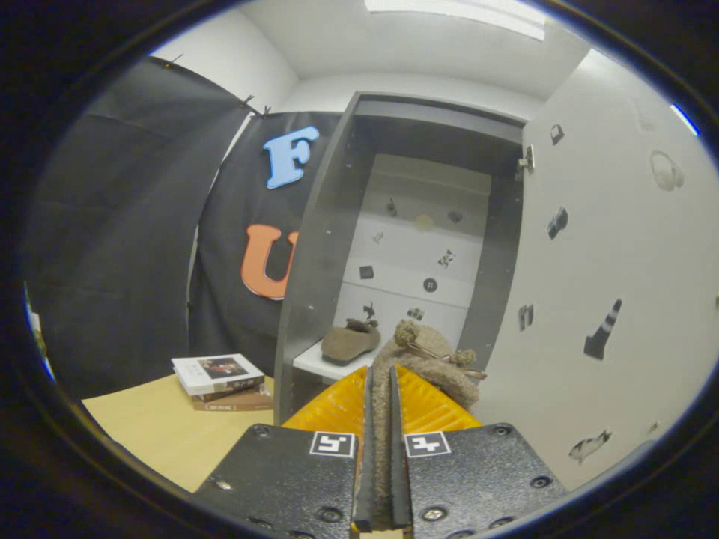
How much larger is the depth of the spot at pixel [487, 221] than that of the spot at pixel [414, 135]? -> 12.9 cm
How much larger is the depth of the spot at pixel [243, 318] than that of the spot at pixel [397, 137]? -> 36.5 cm
How much larger is the depth of the spot at pixel [541, 370] than that of the spot at pixel [341, 408]? -> 8.3 cm
Kindly provide the distance between the spot at pixel [397, 137] and the spot at pixel [541, 370]. -> 58.1 cm
